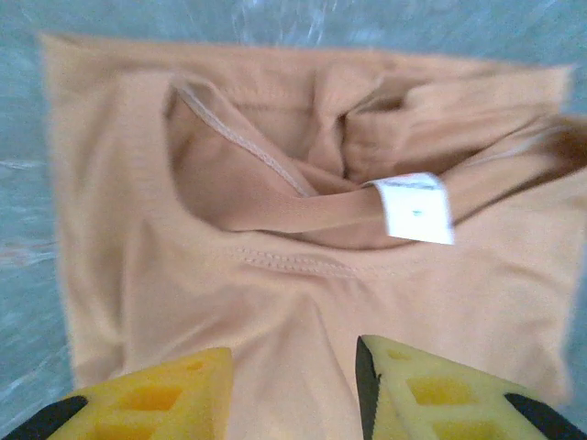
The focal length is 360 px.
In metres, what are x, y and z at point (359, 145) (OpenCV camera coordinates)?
(0.030, -0.032, 0.151)

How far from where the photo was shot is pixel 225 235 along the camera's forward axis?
5.35 inches

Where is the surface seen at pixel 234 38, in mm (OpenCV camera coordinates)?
(-21, -68, 135)

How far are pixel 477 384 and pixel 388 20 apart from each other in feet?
0.47

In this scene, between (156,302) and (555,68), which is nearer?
(156,302)

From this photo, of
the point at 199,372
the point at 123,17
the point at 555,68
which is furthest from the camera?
the point at 555,68

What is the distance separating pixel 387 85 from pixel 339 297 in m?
0.09

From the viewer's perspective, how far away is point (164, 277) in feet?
0.46

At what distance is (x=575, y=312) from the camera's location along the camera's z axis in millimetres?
216

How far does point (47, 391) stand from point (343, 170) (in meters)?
0.15

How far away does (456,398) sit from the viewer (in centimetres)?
6.3

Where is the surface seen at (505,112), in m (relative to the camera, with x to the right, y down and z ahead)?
(0.101, -0.051, 0.167)

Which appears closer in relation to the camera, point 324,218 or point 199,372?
point 199,372

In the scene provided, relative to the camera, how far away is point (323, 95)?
14.8 centimetres

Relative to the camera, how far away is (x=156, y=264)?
0.14 m

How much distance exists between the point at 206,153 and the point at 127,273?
55 mm

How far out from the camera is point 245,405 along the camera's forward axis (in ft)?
0.50

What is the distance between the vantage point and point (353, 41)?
0.485 ft

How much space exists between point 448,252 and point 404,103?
71mm

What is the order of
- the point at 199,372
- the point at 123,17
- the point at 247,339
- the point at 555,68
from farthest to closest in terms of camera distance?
1. the point at 555,68
2. the point at 247,339
3. the point at 123,17
4. the point at 199,372

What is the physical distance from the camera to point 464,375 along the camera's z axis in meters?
0.06

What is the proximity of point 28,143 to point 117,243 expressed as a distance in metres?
0.04
